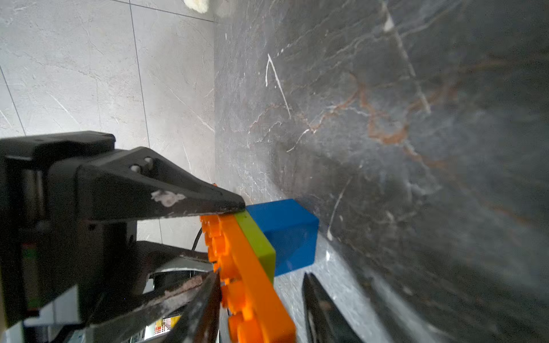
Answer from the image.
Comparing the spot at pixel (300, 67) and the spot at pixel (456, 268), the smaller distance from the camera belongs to the spot at pixel (456, 268).
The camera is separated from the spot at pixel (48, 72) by 16.8 inches.
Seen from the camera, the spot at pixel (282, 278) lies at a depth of 7.0 inches.
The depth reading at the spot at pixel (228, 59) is 12.7 inches.
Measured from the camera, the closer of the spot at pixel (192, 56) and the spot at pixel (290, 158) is the spot at pixel (290, 158).
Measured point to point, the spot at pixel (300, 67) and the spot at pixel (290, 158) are 2.3 inches apart.
